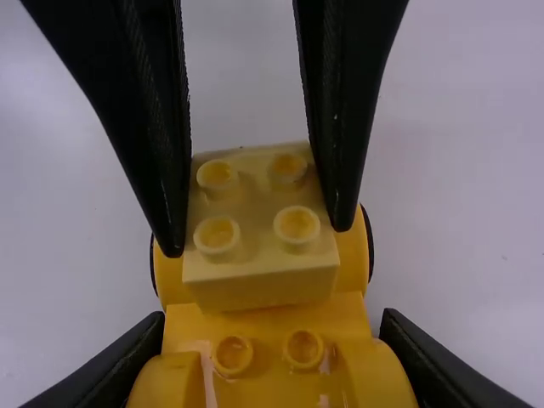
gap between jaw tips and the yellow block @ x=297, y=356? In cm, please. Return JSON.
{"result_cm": 1.8}
